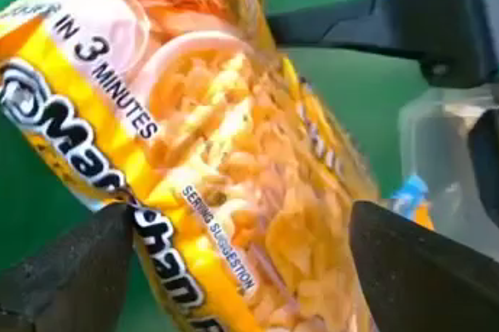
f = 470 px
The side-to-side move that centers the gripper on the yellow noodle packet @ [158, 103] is 0.7 in to the left.
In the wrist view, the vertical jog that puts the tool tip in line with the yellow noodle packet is 1.1 in up.
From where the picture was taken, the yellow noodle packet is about 3.9 in away.
